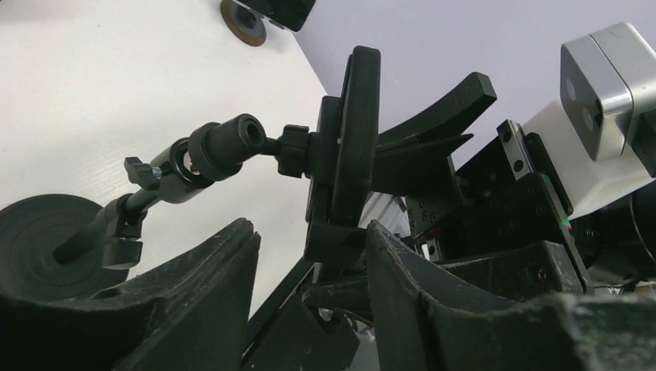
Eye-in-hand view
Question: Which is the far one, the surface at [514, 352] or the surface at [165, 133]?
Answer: the surface at [165, 133]

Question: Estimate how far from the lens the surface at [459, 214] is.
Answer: 21.6 centimeters

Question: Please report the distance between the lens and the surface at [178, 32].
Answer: 50.2 centimeters

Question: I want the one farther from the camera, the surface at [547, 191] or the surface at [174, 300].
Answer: the surface at [547, 191]

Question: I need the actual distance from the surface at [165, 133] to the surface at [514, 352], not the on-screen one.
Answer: 45.4 centimeters

